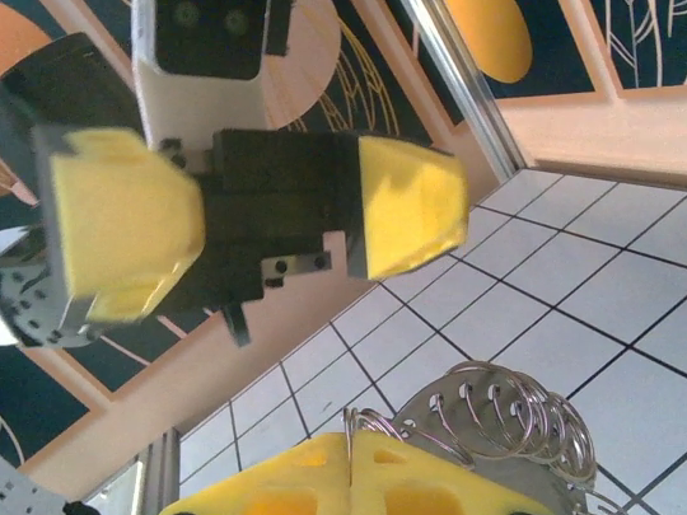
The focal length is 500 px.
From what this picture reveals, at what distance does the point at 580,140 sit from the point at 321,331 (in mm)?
464

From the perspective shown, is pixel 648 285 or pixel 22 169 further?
pixel 648 285

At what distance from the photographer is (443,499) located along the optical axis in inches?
2.73

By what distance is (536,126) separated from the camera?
76.4cm

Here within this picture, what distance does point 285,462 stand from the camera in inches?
3.02

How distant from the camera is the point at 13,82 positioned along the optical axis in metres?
0.220

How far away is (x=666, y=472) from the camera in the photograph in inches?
13.35

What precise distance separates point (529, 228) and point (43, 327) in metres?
0.581

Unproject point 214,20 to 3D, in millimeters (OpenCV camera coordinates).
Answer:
(-46, -85, 182)

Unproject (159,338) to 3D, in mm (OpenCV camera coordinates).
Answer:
(-290, 129, 786)

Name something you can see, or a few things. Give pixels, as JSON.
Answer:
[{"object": "ring-lined plate", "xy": [531, 429]}]

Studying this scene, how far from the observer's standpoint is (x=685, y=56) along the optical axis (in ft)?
1.582

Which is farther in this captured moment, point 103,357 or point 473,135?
point 473,135

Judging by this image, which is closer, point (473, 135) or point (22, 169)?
point (22, 169)

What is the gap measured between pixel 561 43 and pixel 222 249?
57.7 cm

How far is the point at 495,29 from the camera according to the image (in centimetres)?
69.5

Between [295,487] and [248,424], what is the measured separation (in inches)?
26.48

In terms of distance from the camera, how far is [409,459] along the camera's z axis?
3.03 inches
